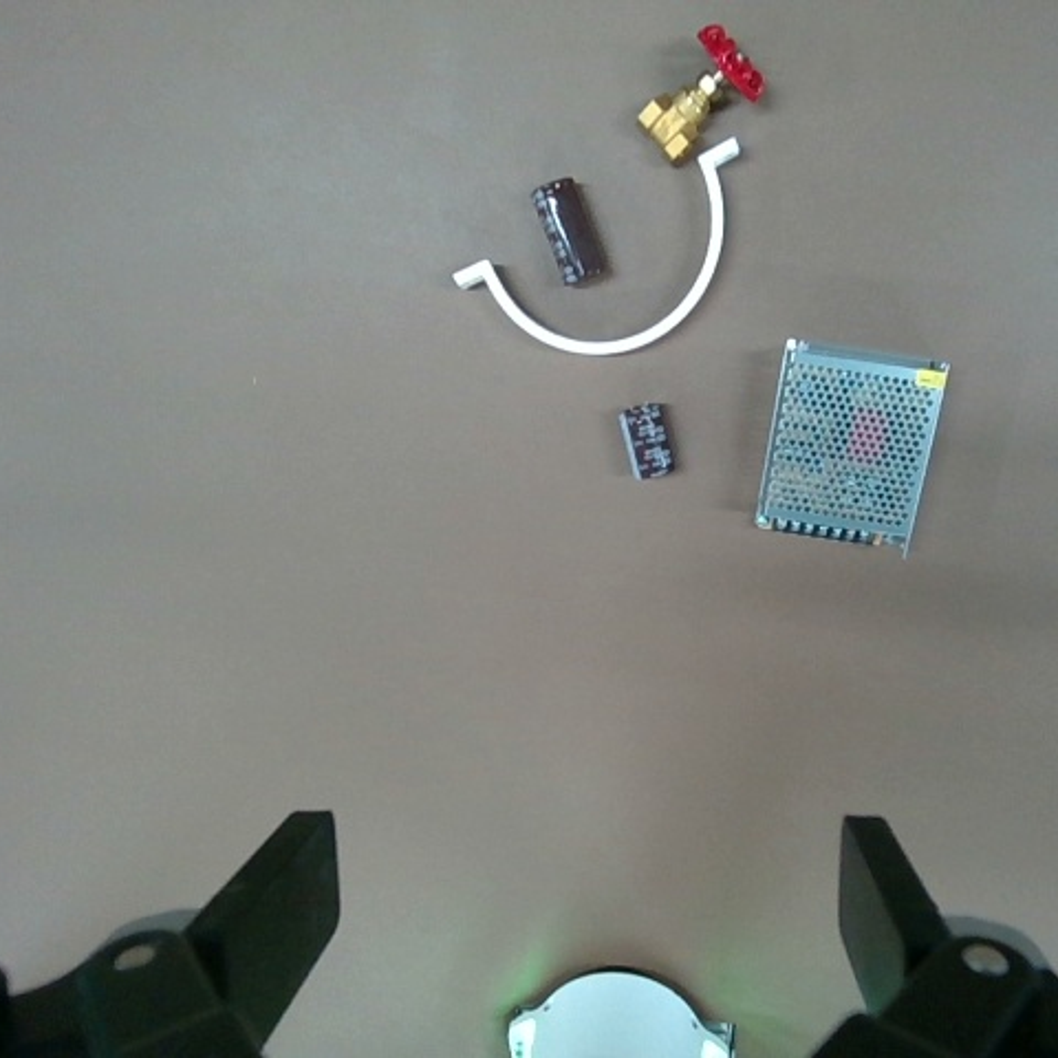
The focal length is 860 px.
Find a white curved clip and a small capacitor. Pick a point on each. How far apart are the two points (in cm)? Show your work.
White curved clip: at (481, 274), depth ≈ 55.0 cm
Small capacitor: at (558, 199), depth ≈ 53.4 cm
Gap in the image plane ≈ 6.6 cm
Depth gap = 55.0 − 53.4 = 1.6 cm
Total distance = √(gap in the image plane² + depth gap²) = √(6.6² + 1.6²) = 6.8 cm
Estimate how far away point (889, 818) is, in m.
0.663
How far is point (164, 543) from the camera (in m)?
0.639
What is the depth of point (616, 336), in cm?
57.9
